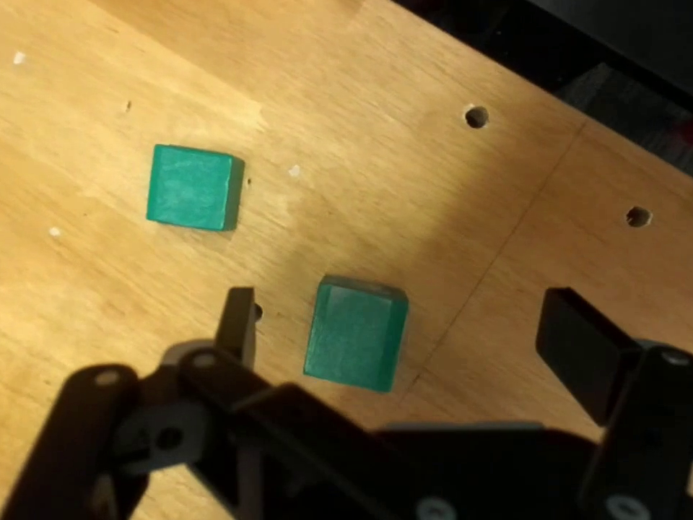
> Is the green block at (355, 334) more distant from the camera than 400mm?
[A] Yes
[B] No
B
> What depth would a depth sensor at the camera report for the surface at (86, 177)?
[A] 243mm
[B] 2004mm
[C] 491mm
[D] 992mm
A
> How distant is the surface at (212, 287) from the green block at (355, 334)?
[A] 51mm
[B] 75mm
B
